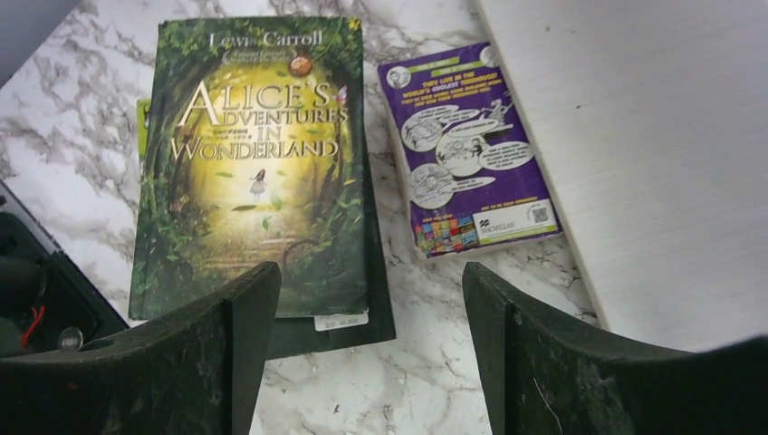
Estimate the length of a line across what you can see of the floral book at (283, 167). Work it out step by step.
Real size: about 15.1 cm
Edges: (143, 169), (366, 166)
Apparent size = sqrt((366 - 143)^2 + (169 - 166)^2) = 223 px
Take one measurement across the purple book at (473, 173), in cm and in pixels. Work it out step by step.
Real size: about 19.4 cm
Edges: (447, 52), (490, 249)
Apparent size = sqrt((490 - 447)^2 + (249 - 52)^2) = 202 px
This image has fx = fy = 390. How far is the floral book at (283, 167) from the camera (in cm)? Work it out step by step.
Depth = focal length * real size / apparent size = 390 * 15.1 / 223 = 26.4 cm
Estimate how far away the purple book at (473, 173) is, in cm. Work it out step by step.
Depth = focal length * real size / apparent size = 390 * 19.4 / 202 = 37.5 cm
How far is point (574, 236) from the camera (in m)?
0.291
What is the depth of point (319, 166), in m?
0.266
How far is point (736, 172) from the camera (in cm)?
28.0
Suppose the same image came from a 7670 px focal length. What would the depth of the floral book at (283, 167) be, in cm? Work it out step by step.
Depth = focal length * real size / apparent size = 7670 * 15.1 / 223 = 519.4 cm
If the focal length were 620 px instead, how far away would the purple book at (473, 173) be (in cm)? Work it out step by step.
Depth = focal length * real size / apparent size = 620 * 19.4 / 202 = 59.5 cm
